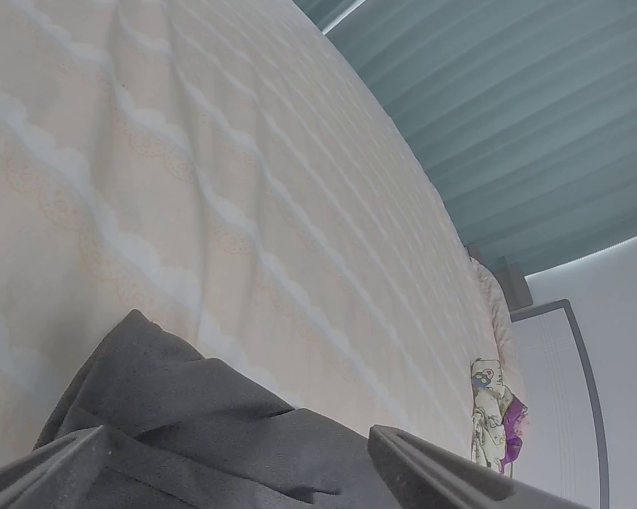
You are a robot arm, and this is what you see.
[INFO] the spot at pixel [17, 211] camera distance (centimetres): 8.0
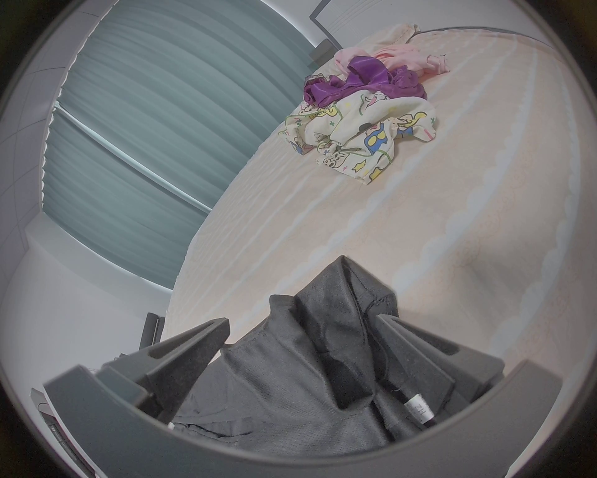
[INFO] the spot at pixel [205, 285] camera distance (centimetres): 42.6
